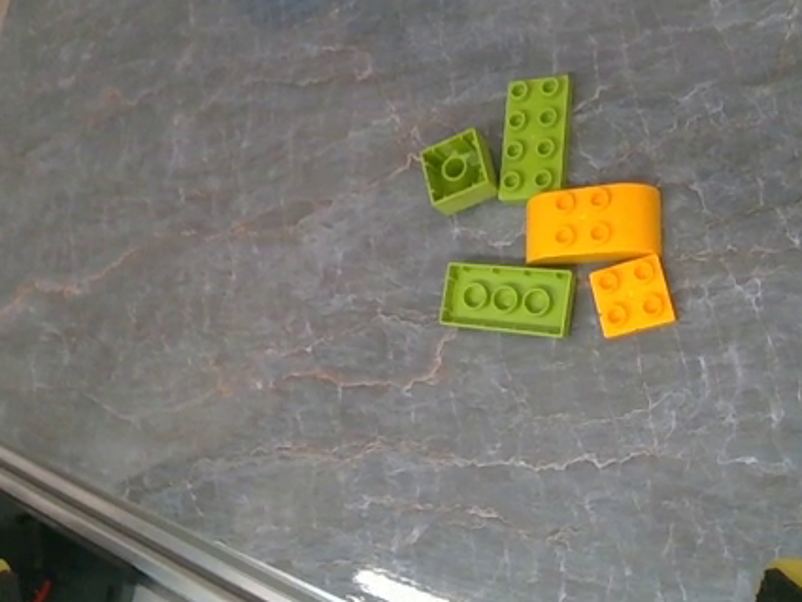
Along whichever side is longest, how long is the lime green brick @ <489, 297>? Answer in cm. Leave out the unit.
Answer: 6.6
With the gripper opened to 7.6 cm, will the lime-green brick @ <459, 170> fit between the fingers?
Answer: Yes.
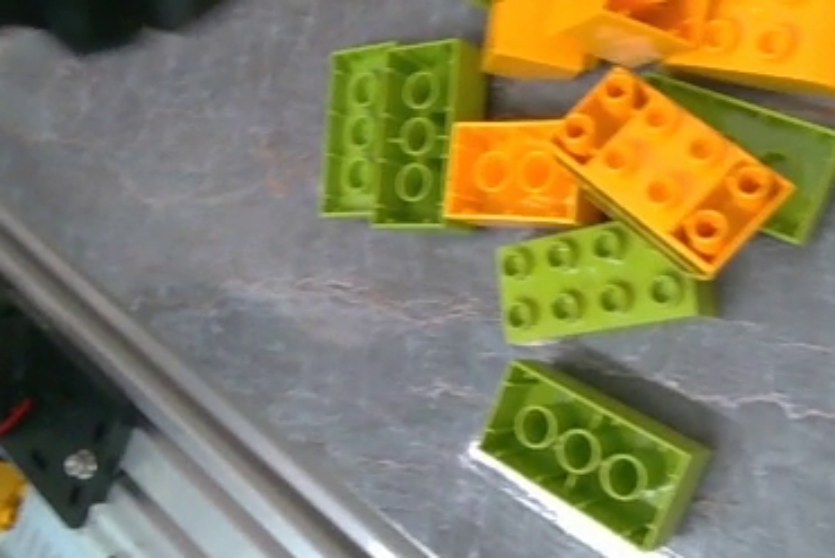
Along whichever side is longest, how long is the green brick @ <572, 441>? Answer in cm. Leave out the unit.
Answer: 6.6
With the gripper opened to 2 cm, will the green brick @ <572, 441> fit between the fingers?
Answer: No.
